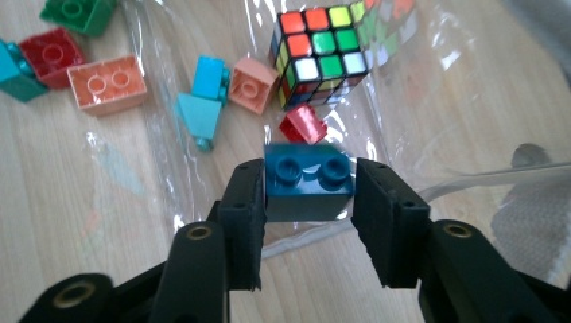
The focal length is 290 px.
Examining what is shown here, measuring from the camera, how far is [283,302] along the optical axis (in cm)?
22.9

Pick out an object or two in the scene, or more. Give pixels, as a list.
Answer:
- blue brick (309, 185)

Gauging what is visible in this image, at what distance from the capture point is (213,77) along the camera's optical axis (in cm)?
21.6

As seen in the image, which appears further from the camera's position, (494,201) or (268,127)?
(494,201)

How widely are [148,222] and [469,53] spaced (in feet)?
1.133

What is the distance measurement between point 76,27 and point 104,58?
27 mm

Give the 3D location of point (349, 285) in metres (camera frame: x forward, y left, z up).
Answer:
(0.240, -0.053, -0.102)

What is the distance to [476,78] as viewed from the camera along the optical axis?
29.9 cm

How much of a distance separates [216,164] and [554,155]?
0.341 meters

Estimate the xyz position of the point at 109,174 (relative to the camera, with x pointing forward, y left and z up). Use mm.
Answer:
(221, 133, -9)

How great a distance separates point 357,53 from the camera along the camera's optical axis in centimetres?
21.2

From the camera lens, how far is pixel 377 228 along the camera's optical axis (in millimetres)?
79

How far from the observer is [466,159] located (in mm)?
281

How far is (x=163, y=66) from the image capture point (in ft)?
0.794

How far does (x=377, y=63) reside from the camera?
0.280 metres

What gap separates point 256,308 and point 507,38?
1.220 ft

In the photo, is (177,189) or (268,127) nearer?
(177,189)

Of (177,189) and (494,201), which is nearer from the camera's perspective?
(177,189)
